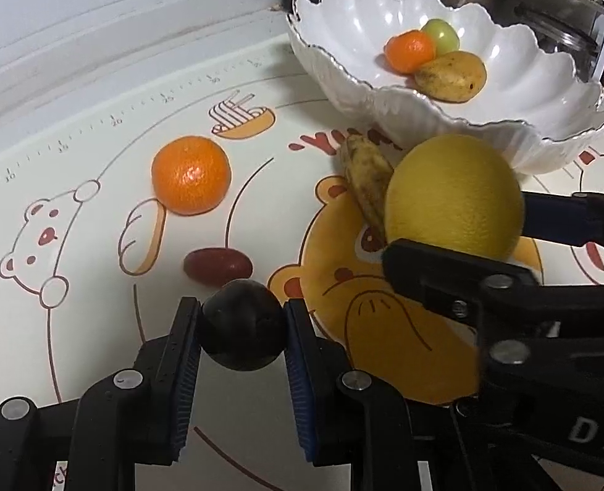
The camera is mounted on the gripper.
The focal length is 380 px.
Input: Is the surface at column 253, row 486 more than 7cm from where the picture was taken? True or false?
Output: true
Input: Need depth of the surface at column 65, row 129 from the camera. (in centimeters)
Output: I'd say 25.9cm.
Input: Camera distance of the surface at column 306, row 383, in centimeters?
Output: Somewhere near 8.5cm.
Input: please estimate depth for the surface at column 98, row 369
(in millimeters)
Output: 151mm, roughly.
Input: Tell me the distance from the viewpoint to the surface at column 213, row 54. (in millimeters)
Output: The surface at column 213, row 54 sits about 347mm away.
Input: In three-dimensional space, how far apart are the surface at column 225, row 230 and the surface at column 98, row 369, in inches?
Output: I get 4.0in.
